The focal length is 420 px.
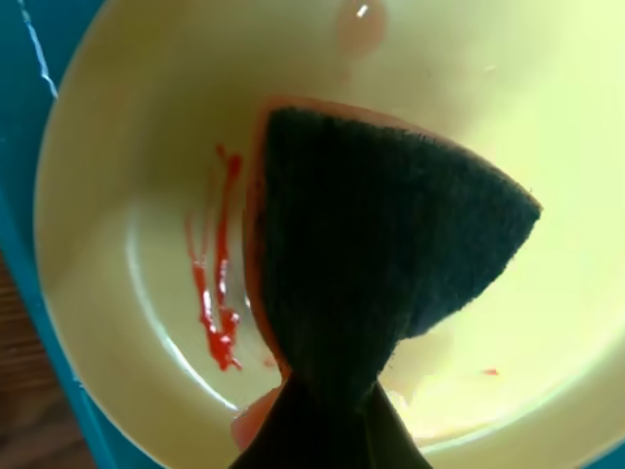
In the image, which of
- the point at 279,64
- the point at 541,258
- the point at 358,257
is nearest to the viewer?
the point at 358,257

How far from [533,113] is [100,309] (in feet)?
0.396

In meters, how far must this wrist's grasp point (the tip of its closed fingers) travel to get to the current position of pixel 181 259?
0.051

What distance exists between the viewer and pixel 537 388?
0.482 ft

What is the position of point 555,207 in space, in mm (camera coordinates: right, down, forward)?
(69, -8, 116)

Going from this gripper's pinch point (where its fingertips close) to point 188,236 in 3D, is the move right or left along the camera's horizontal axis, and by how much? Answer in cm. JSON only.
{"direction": "left", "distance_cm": 3.6}

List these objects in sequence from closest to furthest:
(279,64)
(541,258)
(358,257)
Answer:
(358,257) → (279,64) → (541,258)

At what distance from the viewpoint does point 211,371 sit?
127mm

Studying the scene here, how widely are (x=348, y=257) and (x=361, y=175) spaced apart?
0.56 inches

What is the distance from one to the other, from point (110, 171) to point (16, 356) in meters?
0.073

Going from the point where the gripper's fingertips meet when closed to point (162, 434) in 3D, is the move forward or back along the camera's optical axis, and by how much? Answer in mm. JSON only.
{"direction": "forward", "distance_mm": 32}

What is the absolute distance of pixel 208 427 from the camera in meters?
0.132

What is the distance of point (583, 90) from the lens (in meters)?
0.102

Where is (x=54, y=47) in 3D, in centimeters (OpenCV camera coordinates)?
(-5.4, -3.9, 9.1)

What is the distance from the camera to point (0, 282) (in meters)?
0.119

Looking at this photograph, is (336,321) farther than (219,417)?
No

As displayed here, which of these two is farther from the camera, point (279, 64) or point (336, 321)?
point (279, 64)

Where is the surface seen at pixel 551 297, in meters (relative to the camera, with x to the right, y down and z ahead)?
(0.076, 0.020, 0.130)

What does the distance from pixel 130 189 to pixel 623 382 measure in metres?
0.165

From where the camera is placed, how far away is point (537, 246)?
122mm

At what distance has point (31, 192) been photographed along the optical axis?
99mm

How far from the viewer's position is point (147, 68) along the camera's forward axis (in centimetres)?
9.3

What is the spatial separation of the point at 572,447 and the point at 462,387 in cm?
4.5

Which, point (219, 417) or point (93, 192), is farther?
point (219, 417)

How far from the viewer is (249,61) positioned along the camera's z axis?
0.095 meters

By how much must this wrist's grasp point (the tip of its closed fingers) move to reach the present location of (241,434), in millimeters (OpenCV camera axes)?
(-26, 30, 40)

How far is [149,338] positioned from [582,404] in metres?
0.146
